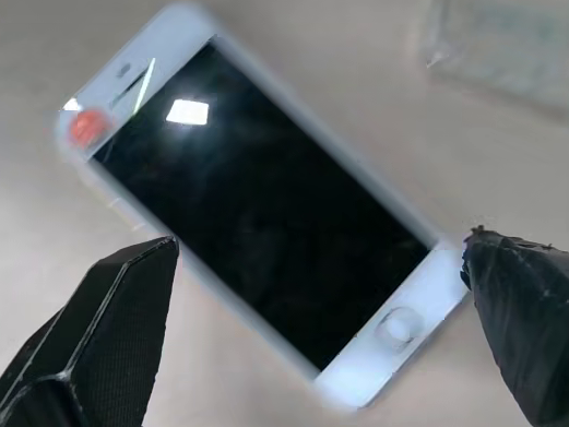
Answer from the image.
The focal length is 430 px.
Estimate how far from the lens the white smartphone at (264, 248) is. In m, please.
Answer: 0.116 meters
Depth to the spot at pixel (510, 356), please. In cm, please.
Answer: 8.0 centimeters
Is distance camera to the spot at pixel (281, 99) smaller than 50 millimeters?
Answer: no
